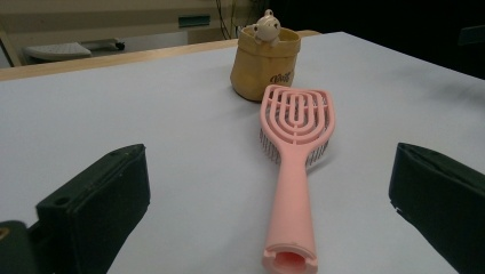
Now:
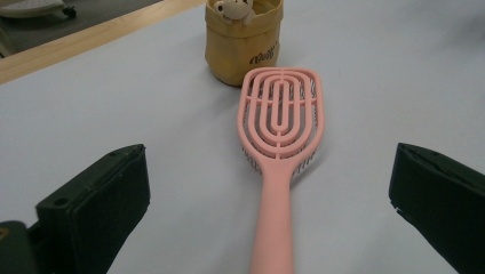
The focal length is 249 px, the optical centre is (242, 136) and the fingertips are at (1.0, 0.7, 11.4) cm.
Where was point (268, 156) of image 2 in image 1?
[286, 142]
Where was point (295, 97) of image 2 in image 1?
[309, 104]
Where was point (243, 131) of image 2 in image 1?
[265, 121]
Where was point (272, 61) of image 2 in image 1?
[288, 84]
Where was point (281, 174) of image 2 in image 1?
[298, 156]
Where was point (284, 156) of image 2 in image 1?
[300, 143]
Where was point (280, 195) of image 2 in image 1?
[298, 173]
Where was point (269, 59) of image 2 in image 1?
[285, 82]
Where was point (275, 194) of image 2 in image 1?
[293, 172]
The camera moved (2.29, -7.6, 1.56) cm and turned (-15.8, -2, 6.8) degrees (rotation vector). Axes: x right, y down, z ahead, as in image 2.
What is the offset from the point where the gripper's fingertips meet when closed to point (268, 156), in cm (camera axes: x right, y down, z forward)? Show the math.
In image 1: (286, 142)
Lens distortion: small
Corrected for the turn = (286, 142) rotated by (15.8, 2, -6.8) degrees = (293, 66)
Parallax in y = 66 - 156 = -90 px
Pixels from centre = 66 - 136 = -70 px
Depth = (focal length * move down - pixels from centre * move ahead) / parallax = (249 * (-7.6) - (-70) * 1.56) / (-90) = (-1892.4 - (-109.2)) / (-90) = -1783.2 / (-90) = 19.8 cm
Right of the camera = (x - centre x) * depth / focal length = (268 - 242) * 19.8 / 249 = 2.1 cm
Down from the camera = (y - centre y) * depth / focal length = (156 - 136) * 19.8 / 249 = 1.6 cm
From the fingertips = (right, down, depth) - fingertips = (2.1, 1.6, 19.8) - (1.0, 0.7, 11.4) = (1.1, 0.9, 8.4) cm
Between the fingers? no
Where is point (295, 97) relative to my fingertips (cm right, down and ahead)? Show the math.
In image 1: (309, 104)
Lens distortion: small
Corrected for the turn = (309, 104) rotated by (15.8, 2, -6.8) degrees = (315, 20)
Parallax in y = 20 - 97 = -77 px
Pixels from centre = 20 - 136 = -116 px
Depth = (focal length * move down - pixels from centre * move ahead) / parallax = (249 * (-7.6) - (-116) * 1.56) / (-77) = (-1892.4 - (-180.96)) / (-77) = -1711.44 / (-77) = 22.2 cm
Right of the camera = (x - centre x) * depth / focal length = (295 - 242) * 22.2 / 249 = 4.7 cm
Down from the camera = (y - centre y) * depth / focal length = (97 - 136) * 22.2 / 249 = -3.5 cm
From the fingertips = (right, down, depth) - fingertips = (4.7, -3.5, 22.2) - (1.0, 0.7, 11.4) = (3.7, -4.2, 10.8) cm
Between the fingers? no
